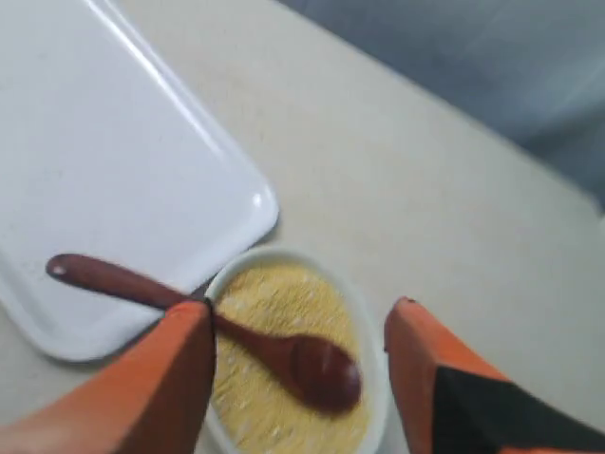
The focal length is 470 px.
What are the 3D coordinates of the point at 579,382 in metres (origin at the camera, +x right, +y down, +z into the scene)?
(0.297, 0.166, 0.515)

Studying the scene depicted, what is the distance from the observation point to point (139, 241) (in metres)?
0.291

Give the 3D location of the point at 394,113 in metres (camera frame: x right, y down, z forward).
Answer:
(0.113, -0.140, 0.572)

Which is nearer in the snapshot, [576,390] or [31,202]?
[31,202]

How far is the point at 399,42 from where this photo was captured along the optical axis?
0.696 m

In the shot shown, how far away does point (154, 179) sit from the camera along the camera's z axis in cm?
31.9

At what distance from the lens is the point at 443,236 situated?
50.0cm

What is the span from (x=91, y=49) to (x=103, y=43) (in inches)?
0.55

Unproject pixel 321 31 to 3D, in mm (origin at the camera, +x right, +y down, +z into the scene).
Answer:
(23, -239, 566)

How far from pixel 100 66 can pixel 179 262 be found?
16.2cm

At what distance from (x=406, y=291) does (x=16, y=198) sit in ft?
1.001

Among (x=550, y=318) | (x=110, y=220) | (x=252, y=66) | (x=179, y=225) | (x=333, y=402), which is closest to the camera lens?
(x=333, y=402)

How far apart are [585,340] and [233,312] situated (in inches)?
19.50

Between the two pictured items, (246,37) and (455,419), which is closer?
(455,419)

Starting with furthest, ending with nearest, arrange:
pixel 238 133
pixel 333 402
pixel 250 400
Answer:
pixel 238 133 → pixel 333 402 → pixel 250 400

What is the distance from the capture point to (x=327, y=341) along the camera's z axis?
0.277 metres

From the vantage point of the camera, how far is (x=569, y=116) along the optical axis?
2.588 feet

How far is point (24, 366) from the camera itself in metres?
0.229

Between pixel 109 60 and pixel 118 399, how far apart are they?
0.334m

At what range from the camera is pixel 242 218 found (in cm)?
34.6

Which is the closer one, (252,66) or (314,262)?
(314,262)

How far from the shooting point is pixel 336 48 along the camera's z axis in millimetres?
567

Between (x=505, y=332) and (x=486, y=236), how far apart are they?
0.400ft
